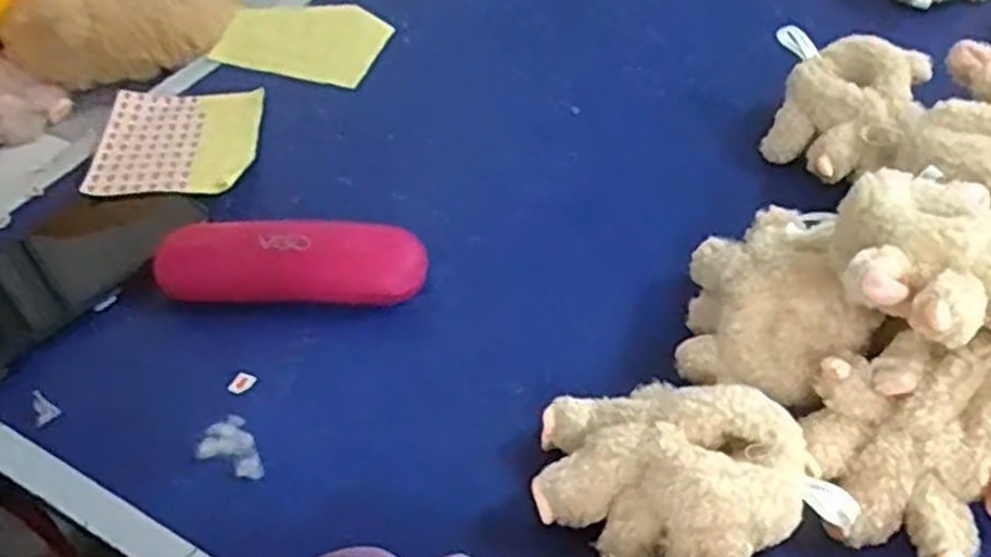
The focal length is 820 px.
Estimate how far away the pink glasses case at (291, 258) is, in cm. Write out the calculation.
Edge pixels: (154, 258), (428, 265)
True size: about 16.1 cm
Size in pixels = sqrt((428 - 154)^2 + (265 - 258)^2) = 274 px
Distance = focal length * true size / size in pixels = 820 * 16.1 / 274 = 48.2 cm
